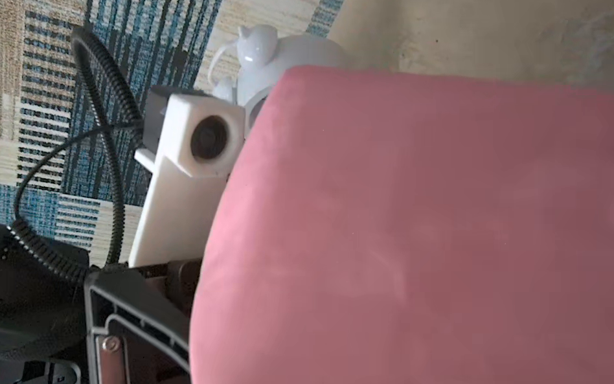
**Question:** Does the spot at x=600, y=4 lie farther from the camera than the spot at x=65, y=146?
**Answer:** No

**Question:** If you measured straight from the spot at x=600, y=4 to the spot at x=65, y=146 with a ruler, what would you get? Answer in mm. Answer in a sentence.
**Answer:** The segment joining the spot at x=600, y=4 and the spot at x=65, y=146 has a length of 444 millimeters.

**Question:** Estimate how far from the lens the spot at x=107, y=230 is. Answer in mm. Answer in a sentence.
**Answer:** In this image, the depth of the spot at x=107, y=230 is roughly 673 millimeters.

**Question:** Seen from the camera, which is farther off, the spot at x=121, y=312 or the spot at x=135, y=258? Answer in a sentence.
**Answer:** Measured from the camera, the farther of the spot at x=121, y=312 and the spot at x=135, y=258 is the spot at x=135, y=258.

**Question:** distance from camera to the spot at x=462, y=44? Answer in mm. Answer in a sentence.
**Answer:** The spot at x=462, y=44 sits 326 millimeters from the camera.

**Question:** Checking: how far is the spot at x=121, y=312 from the spot at x=135, y=258? Answer in mm. Answer in a sentence.
**Answer:** A string stretched from the spot at x=121, y=312 to the spot at x=135, y=258 would measure 41 millimeters.

